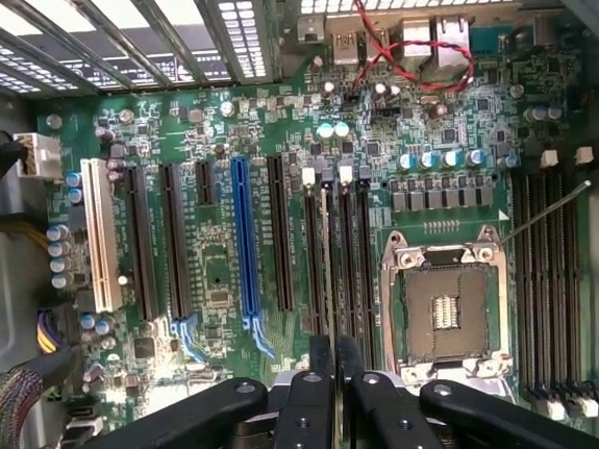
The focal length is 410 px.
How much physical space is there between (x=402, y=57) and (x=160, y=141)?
14.3 cm

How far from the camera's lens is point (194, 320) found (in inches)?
9.62

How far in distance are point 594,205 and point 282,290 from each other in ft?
0.639

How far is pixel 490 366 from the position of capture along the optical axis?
0.804ft

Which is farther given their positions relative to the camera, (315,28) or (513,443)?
(315,28)

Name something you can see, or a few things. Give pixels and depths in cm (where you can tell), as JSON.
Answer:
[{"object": "ram", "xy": [330, 291]}, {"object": "open CPU socket", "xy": [446, 314], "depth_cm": 24.7}, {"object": "green motherboard", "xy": [218, 322], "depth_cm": 24.7}]

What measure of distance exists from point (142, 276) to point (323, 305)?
10.7 centimetres

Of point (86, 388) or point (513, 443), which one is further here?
point (86, 388)

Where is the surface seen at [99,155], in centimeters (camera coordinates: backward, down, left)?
(-24.0, -4.0, 11.7)

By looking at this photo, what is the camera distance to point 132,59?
0.196m

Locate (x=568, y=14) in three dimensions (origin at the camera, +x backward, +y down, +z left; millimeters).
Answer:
(-219, -112, -144)

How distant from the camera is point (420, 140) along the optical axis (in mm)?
244

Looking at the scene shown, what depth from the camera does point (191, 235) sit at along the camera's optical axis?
0.244 metres

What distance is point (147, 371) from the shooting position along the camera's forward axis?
246mm

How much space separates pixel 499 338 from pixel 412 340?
5.5 centimetres

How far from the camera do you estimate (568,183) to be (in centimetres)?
24.2

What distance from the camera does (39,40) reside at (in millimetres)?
166
